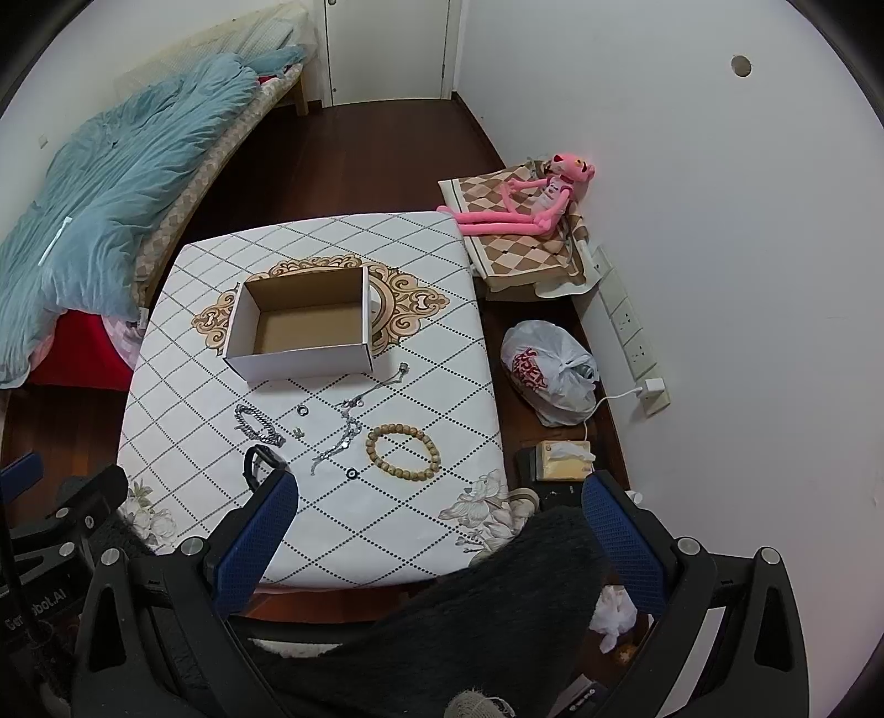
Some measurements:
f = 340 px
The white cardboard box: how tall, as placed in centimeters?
It stands 6.8 centimetres high.

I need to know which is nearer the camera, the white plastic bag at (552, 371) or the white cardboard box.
The white cardboard box, it seems.

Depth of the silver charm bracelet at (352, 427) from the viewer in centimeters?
I'd estimate 39.4 centimetres.

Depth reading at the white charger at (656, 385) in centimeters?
It's roughly 59.0 centimetres from the lens.

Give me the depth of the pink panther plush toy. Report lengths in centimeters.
The depth is 75.6 centimetres.

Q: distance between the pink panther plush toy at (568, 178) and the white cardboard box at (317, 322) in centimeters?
I'd say 75.0 centimetres.

